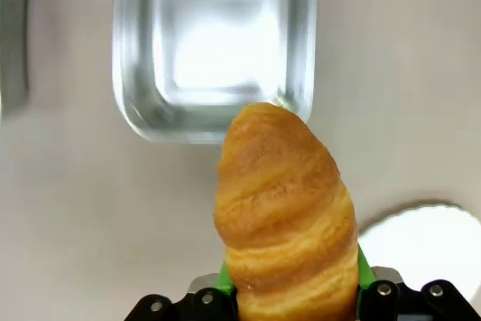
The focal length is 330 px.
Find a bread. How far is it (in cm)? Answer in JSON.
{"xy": [284, 220], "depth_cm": 9.9}
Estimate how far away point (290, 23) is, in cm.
24.0
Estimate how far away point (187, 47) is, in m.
0.239
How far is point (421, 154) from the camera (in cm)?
29.0
